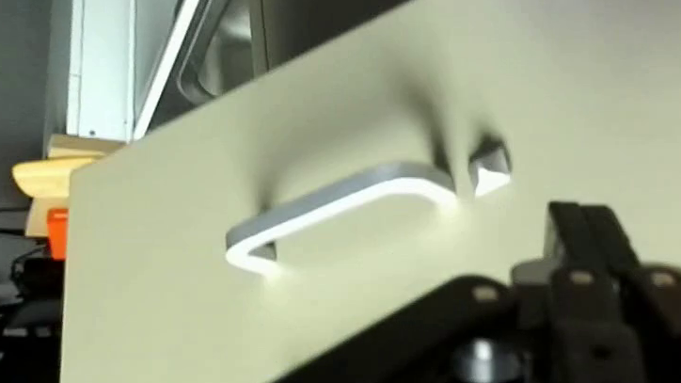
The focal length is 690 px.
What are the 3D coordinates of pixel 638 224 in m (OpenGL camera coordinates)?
(0.114, -0.013, -0.253)

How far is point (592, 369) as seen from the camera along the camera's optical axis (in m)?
0.090

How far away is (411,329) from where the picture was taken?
0.108 meters

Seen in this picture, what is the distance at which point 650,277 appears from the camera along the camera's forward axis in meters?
0.121

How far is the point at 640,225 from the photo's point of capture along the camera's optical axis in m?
0.252

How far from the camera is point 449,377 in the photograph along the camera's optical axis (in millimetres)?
116

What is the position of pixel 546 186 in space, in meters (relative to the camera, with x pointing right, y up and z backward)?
(0.086, 0.002, -0.278)

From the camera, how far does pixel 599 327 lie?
0.099 meters

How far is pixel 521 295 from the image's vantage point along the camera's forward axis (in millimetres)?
124

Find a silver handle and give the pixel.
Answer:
(326, 203)

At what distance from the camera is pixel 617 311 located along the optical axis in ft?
0.364
